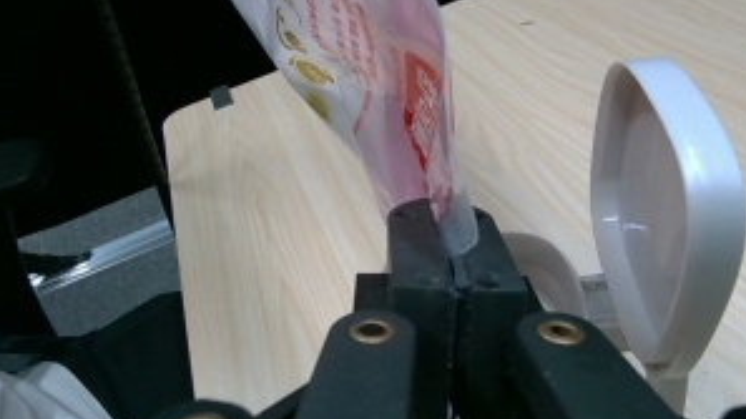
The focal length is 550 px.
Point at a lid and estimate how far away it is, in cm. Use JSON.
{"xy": [671, 314], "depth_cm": 12.5}
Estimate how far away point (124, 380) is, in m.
0.412
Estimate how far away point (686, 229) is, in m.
0.113
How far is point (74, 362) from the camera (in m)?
0.419
